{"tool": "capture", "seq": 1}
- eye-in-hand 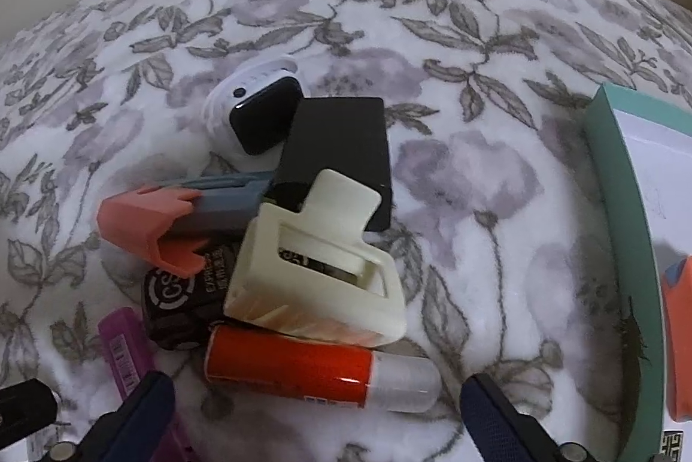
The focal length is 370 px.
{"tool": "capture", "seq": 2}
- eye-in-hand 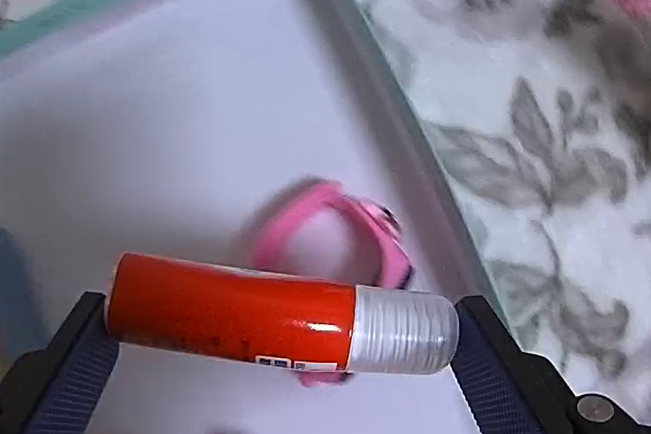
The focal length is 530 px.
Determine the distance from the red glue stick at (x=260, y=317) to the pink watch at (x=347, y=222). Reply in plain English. Straight line: 9.1 centimeters.
